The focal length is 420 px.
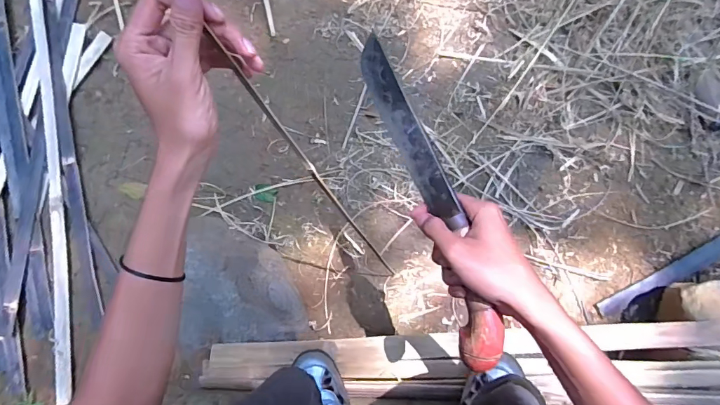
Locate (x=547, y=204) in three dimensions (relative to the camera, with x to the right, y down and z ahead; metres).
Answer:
(0.399, 0.005, 0.899)

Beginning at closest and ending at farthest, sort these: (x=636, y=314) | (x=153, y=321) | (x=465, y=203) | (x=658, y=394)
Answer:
1. (x=153, y=321)
2. (x=465, y=203)
3. (x=658, y=394)
4. (x=636, y=314)

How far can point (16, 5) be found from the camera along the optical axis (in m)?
1.061

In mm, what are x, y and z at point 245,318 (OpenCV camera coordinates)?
(-198, 200, 722)

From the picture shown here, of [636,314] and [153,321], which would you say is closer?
[153,321]

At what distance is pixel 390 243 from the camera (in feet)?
2.954

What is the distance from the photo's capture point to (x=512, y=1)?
969 mm

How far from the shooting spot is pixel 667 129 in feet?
2.887

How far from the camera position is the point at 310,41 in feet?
3.307

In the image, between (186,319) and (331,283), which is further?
(331,283)

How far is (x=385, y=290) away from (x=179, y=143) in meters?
0.668

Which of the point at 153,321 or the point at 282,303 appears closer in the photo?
the point at 153,321

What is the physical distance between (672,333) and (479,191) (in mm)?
413

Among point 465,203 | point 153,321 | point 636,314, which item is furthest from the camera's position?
point 636,314

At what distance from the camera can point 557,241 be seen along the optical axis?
2.898 ft

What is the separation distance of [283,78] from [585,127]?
0.681m

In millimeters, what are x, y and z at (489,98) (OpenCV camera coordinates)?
(291, -233, 951)

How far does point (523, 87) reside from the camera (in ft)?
3.038

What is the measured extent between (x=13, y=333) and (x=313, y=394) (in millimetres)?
880

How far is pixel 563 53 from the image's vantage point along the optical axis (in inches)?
36.32

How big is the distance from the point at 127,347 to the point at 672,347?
0.788m

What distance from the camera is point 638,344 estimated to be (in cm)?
70.7

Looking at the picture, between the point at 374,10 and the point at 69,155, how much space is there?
79.7 cm
